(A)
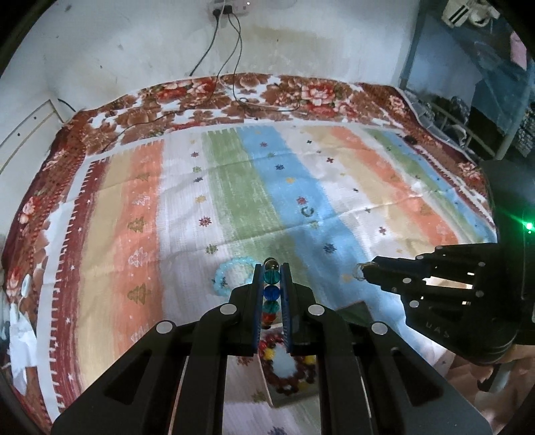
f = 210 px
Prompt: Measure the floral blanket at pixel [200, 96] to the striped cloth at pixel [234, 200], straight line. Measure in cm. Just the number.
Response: 62.6

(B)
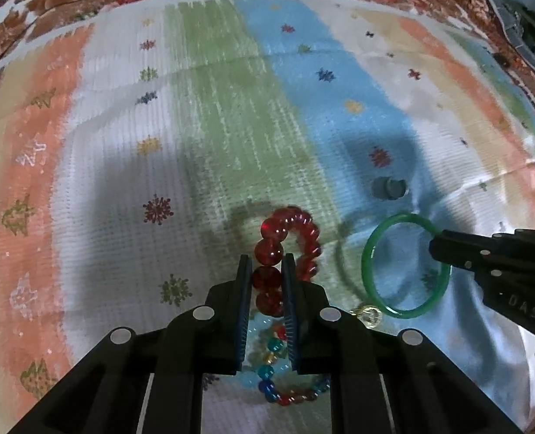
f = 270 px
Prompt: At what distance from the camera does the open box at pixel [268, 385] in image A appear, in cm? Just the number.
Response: 19.8

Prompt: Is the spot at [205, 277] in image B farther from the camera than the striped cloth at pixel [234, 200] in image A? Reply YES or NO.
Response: NO

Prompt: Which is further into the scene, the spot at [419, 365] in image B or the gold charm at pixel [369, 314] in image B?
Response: gold charm at pixel [369, 314] in image B

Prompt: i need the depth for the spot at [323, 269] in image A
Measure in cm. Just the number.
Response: 32.0

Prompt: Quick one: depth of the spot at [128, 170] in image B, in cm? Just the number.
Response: 19.1

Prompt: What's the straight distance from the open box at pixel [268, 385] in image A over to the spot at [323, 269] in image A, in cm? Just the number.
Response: 19.7

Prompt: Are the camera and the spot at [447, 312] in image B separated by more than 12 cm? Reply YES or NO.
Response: YES

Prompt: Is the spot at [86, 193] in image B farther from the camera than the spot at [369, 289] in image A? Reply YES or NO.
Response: NO

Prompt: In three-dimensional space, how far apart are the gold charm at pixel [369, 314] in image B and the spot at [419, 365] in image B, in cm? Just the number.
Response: 12.9

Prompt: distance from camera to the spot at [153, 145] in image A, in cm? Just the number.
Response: 49.9

